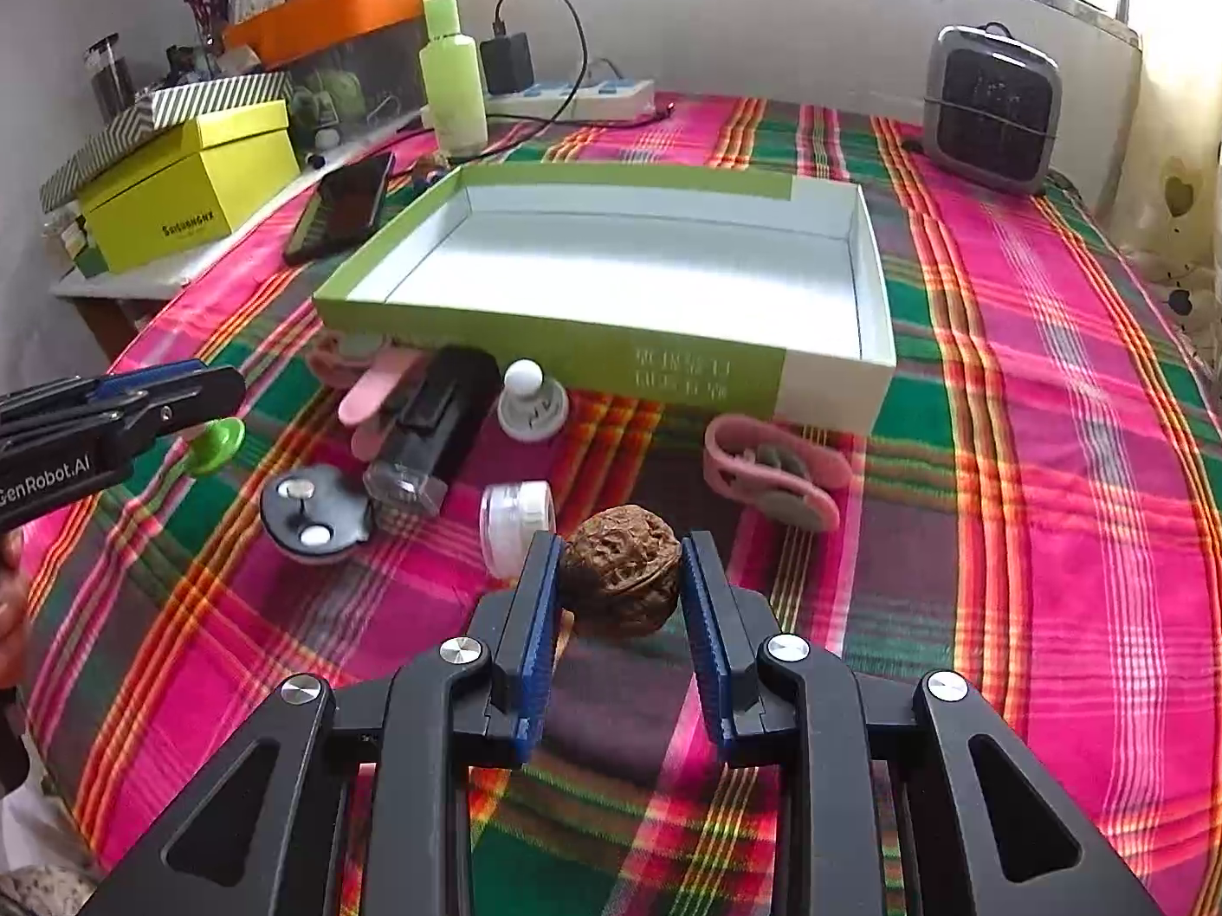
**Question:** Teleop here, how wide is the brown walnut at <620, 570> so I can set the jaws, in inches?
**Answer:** I'd say 1.0 inches.

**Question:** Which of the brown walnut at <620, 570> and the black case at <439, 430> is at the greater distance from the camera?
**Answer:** The black case is further away.

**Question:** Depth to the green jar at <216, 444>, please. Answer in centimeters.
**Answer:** About 16.7 centimeters.

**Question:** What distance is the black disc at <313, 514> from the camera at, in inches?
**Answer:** Somewhere near 6.1 inches.

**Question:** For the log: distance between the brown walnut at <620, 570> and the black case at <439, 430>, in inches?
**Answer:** Roughly 3.9 inches.

